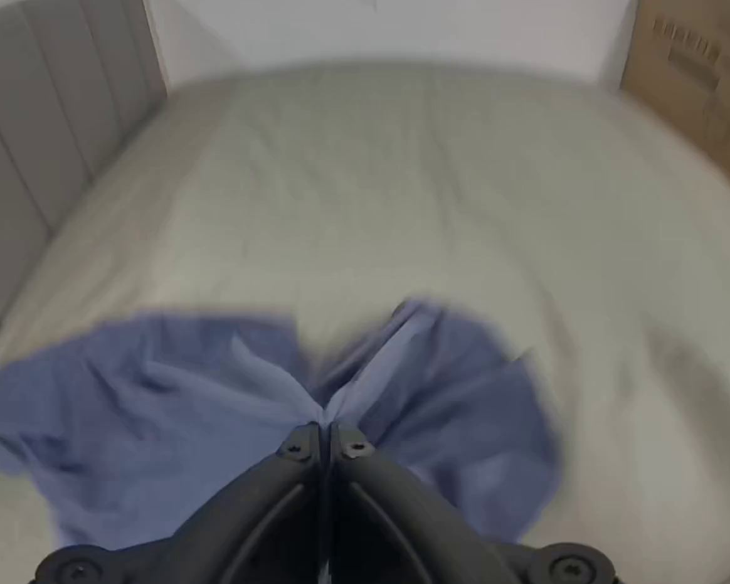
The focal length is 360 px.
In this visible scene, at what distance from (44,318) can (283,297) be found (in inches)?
11.53

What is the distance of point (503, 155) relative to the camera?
52.8 centimetres

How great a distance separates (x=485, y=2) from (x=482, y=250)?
2.821ft

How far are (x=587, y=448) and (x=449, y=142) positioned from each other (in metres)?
0.478

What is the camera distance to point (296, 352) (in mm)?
291

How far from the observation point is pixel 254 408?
0.243 metres

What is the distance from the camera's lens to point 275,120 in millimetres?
604

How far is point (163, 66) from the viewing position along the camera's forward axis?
0.712m

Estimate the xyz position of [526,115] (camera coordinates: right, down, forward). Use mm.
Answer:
(358, -372, 664)

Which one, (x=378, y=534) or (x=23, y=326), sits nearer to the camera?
(x=378, y=534)

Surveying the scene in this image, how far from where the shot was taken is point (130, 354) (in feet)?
0.890

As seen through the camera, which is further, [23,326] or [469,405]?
[23,326]

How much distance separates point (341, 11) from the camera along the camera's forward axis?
2.441 feet

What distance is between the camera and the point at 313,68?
848 millimetres

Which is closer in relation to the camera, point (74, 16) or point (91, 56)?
point (74, 16)

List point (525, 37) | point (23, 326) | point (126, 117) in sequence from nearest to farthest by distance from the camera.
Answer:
point (23, 326) < point (126, 117) < point (525, 37)

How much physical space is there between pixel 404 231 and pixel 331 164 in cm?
17.5

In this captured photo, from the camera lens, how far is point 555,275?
35.9 cm

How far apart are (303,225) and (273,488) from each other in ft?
1.152

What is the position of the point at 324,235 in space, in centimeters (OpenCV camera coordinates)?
(-4.4, -6.2, 38.8)

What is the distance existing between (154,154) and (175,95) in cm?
38.6

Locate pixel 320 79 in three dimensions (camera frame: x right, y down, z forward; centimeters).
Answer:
(-9.7, -52.4, 77.6)

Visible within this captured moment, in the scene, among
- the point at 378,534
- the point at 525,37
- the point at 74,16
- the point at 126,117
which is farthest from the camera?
the point at 525,37
